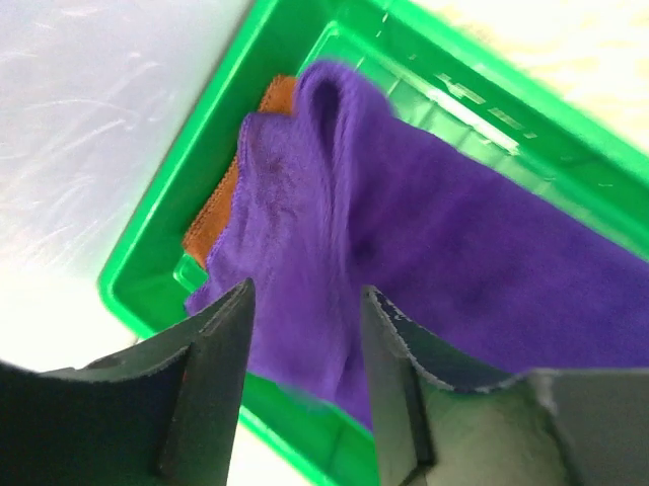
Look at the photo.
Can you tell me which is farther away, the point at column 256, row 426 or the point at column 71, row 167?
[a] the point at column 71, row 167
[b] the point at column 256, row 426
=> b
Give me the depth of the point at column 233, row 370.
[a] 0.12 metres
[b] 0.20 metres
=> a
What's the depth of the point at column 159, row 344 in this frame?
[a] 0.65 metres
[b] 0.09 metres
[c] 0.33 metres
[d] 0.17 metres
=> b
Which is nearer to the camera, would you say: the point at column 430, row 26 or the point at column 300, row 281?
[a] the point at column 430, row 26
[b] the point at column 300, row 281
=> a
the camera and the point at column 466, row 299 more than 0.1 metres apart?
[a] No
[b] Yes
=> b
